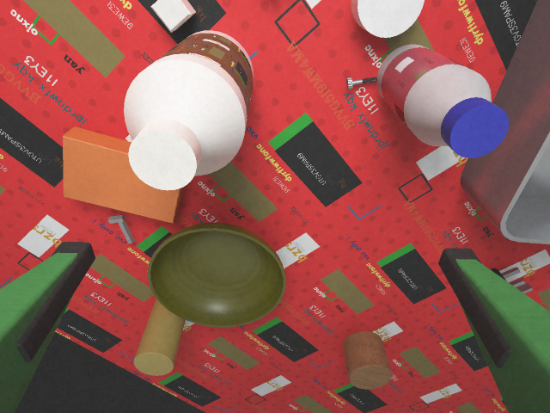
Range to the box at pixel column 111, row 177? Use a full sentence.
The box at pixel column 111, row 177 is at a depth of 315 millimetres.
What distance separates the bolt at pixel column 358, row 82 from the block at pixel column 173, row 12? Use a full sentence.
Going straight from the bolt at pixel column 358, row 82 to the block at pixel column 173, row 12 covers 149 millimetres.
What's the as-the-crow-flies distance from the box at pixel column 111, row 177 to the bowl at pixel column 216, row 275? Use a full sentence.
Taking depth into account, the box at pixel column 111, row 177 and the bowl at pixel column 216, row 275 are 162 millimetres apart.
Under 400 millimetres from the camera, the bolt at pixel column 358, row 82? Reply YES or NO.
YES.
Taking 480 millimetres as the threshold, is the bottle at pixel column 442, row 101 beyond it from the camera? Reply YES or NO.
NO.
